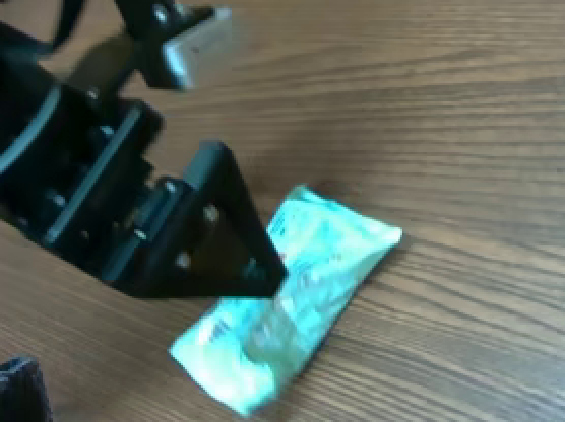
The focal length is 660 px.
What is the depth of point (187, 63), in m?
0.300
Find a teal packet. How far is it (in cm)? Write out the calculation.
Pixel: (246, 347)
Edge pixels: (209, 393), (350, 210)
Apparent size = √((350 - 209)² + (393 - 210)²) = 231 px
Real size ≈ 12.3 cm
Depth = focal length × real size / apparent size = 660 × 12.3 / 231 = 35.1 cm
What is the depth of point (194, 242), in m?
0.264
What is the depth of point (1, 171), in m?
0.244
